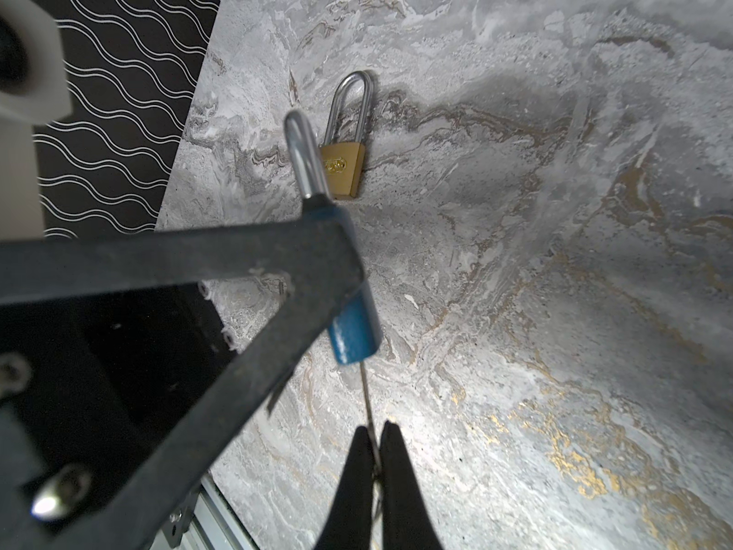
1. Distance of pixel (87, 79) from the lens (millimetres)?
486
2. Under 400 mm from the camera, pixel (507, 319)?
yes
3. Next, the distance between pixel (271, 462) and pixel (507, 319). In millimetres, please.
240
